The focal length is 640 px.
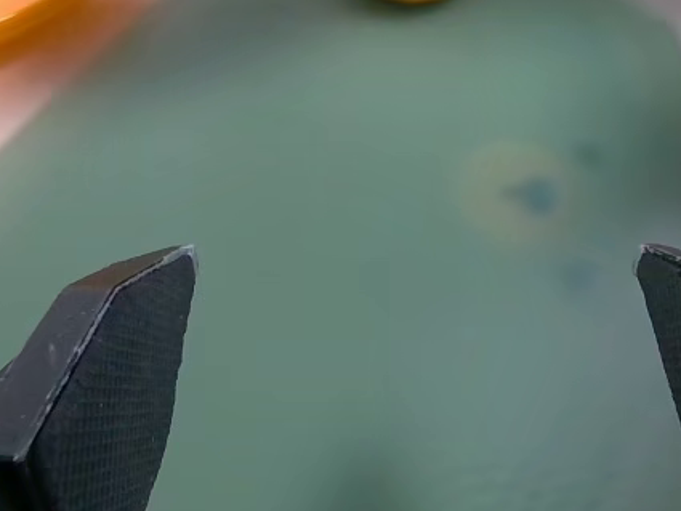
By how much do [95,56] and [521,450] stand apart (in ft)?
0.638

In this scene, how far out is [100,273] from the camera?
8.4cm

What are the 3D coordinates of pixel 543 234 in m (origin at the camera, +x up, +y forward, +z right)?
(0.006, 0.183, 0.060)

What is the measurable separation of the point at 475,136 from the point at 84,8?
16.3cm

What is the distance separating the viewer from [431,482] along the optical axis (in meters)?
0.138

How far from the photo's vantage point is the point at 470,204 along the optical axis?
0.622 feet

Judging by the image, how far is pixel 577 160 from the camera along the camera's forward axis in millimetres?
204

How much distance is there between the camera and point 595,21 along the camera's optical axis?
0.259 m

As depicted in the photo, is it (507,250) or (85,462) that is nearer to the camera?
(85,462)

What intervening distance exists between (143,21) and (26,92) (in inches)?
2.16

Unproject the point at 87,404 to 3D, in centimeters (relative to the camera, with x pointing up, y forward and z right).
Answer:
(-1.5, 6.7, -2.6)

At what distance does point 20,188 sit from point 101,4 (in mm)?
105

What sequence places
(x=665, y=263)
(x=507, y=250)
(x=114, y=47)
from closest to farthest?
1. (x=665, y=263)
2. (x=507, y=250)
3. (x=114, y=47)

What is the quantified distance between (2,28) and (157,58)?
0.052 meters

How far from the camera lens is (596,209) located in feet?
0.627

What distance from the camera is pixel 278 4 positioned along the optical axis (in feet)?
0.836

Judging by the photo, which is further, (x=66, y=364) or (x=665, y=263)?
(x=665, y=263)

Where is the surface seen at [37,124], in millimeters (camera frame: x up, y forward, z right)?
(43, 203, -98)

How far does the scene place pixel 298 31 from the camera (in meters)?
0.243

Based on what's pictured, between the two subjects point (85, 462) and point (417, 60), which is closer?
point (85, 462)

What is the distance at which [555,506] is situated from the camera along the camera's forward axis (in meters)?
0.135

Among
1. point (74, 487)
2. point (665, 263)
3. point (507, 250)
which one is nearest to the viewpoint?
point (74, 487)
